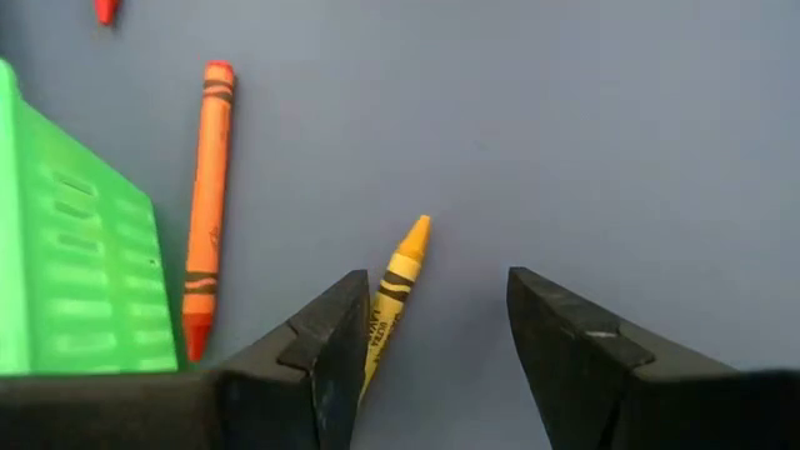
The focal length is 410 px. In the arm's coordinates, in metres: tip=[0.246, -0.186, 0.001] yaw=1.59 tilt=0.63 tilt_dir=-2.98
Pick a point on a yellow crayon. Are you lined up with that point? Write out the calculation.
Yellow crayon: at (399, 281)
Spot straight below the gripper: (437, 295)
Gap right in the picture ≈ -0.010 m
Gap up in the picture ≈ 0.003 m
Picture right, in the arm's axes = (cos(yaw), sin(yaw)) = (cos(1.59), sin(1.59)) = (-0.019, 1.000)
Picture up, in the arm's axes = (-sin(yaw), cos(yaw)) = (-1.000, -0.019)
Move = gap right × picture right + gap up × picture up = -0.010 × (-0.019, 1.000) + 0.003 × (-1.000, -0.019) = (-0.003, -0.010) m
New position = tip + move = (0.246, -0.186) + (-0.003, -0.010) = (0.243, -0.196) m
Distance to move = √((-0.003)² + (-0.010)²) = 0.010 m
Lined up (within 0.02 m)? 0.010 < 0.02, so yes
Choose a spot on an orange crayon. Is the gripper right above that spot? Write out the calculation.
Orange crayon: at (205, 199)
Spot straight below the gripper: (437, 295)
Gap right in the picture ≈ -0.069 m
Gap up in the picture ≈ 0.028 m
Picture right, in the arm's axes = (cos(yaw), sin(yaw)) = (cos(1.59), sin(1.59)) = (-0.019, 1.000)
Picture up, in the arm's axes = (-sin(yaw), cos(yaw)) = (-1.000, -0.019)
Move = gap right × picture right + gap up × picture up = -0.069 × (-0.019, 1.000) + 0.028 × (-1.000, -0.019) = (-0.027, -0.070) m
New position = tip + move = (0.246, -0.186) + (-0.027, -0.070) = (0.219, -0.256) m
Distance to move = √((-0.027)² + (-0.070)²) = 0.075 m
Lined up (within 0.02 m)? 0.075 ≥ 0.02, so no
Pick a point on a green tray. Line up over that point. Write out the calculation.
Green tray: at (75, 261)
Spot straight below the gripper: (437, 295)
Gap right in the picture ≈ -0.077 m
Gap up in the picture ≈ 0.003 m
Picture right, in the arm's axes = (cos(yaw), sin(yaw)) = (cos(1.59), sin(1.59)) = (-0.019, 1.000)
Picture up, in the arm's axes = (-sin(yaw), cos(yaw)) = (-1.000, -0.019)
Move = gap right × picture right + gap up × picture up = -0.077 × (-0.019, 1.000) + 0.003 × (-1.000, -0.019) = (-0.002, -0.077) m
New position = tip + move = (0.246, -0.186) + (-0.002, -0.077) = (0.244, -0.263) m
Distance to move = √((-0.002)² + (-0.077)²) = 0.077 m
Lined up already (within 0.02 m)? 0.077 ≥ 0.02, so no
